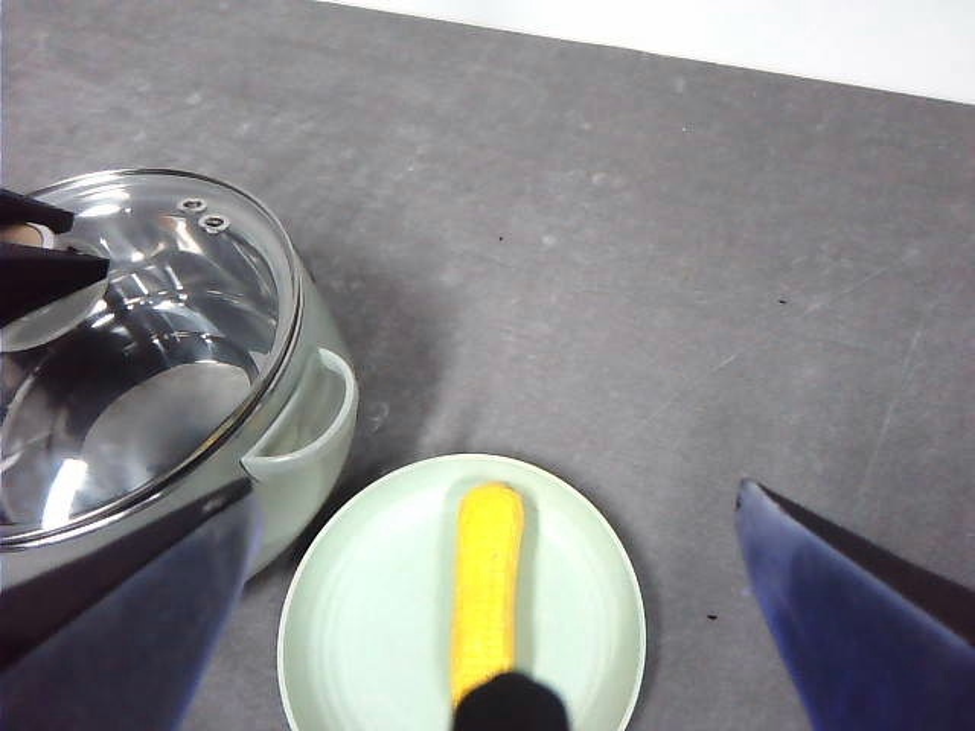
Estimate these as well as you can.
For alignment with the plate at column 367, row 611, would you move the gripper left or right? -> left
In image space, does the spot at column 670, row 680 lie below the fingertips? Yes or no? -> yes
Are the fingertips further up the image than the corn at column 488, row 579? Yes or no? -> yes
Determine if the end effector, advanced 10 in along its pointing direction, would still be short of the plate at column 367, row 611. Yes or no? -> no
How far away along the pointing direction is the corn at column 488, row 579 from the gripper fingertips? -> about 189 mm
